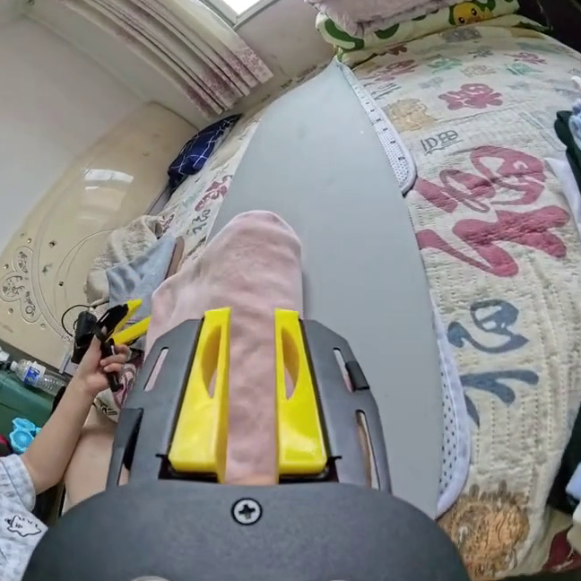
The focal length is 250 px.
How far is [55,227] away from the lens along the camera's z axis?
1.11 metres

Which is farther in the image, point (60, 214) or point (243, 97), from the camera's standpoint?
point (243, 97)

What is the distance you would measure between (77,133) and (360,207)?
2222 millimetres

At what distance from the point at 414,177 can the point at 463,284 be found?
0.775 feet

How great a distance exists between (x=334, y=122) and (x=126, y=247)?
107.8 centimetres

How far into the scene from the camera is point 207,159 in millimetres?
1574

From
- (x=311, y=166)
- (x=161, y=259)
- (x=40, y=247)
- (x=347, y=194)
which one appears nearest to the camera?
(x=347, y=194)

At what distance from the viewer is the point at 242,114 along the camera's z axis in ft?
6.25

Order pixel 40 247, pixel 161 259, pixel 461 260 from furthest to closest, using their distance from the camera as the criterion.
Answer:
pixel 40 247 > pixel 161 259 > pixel 461 260

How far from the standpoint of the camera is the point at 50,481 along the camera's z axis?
0.30m

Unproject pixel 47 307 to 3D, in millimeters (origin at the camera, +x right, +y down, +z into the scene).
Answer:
(-1348, 53, 999)

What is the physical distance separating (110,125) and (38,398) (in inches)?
81.86

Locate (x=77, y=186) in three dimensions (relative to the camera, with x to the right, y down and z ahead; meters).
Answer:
(-1.403, -0.770, 1.270)

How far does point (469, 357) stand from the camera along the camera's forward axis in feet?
0.69

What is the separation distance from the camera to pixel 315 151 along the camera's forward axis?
648 millimetres

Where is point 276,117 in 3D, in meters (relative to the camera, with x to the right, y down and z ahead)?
(-0.041, -0.872, 1.130)

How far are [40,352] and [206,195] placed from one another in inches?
48.80

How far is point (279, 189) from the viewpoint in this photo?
0.64 metres

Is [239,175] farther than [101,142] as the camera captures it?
No

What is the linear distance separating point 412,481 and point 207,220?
944mm

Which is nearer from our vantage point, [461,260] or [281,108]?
[461,260]

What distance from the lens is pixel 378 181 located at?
0.43m

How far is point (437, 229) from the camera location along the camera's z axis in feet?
1.06
